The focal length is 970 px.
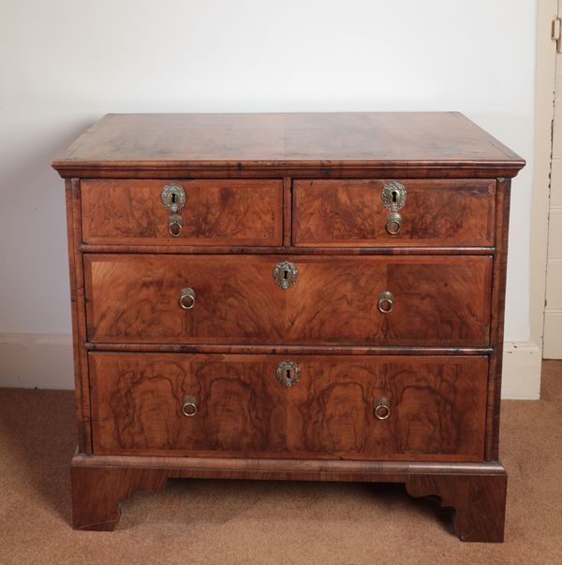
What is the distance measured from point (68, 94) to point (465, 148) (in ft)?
4.34

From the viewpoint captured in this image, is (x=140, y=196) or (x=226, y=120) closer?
(x=140, y=196)

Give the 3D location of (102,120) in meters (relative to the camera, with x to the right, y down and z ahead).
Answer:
(-0.52, -0.47, 2.82)

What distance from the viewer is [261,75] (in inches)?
116

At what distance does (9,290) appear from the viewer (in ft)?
10.6

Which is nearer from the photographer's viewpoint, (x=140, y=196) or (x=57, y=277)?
(x=140, y=196)

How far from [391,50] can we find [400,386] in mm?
1108

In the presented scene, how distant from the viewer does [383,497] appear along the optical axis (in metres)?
2.62

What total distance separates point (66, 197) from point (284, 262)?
53cm

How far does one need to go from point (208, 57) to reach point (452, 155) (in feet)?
3.35

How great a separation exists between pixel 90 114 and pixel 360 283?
46.6 inches

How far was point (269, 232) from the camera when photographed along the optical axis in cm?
227

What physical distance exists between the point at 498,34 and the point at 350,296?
3.61 ft

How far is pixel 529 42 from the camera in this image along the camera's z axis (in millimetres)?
2928

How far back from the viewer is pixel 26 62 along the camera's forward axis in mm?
2996

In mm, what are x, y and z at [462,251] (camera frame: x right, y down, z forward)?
(423, -73, 2258)

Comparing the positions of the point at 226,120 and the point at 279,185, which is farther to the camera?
the point at 226,120

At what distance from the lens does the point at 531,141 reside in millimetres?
3025

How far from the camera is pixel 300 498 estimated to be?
8.57ft

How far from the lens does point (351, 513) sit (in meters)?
2.54

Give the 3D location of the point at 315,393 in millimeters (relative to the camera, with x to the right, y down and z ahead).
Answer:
(84, 274, 2387)
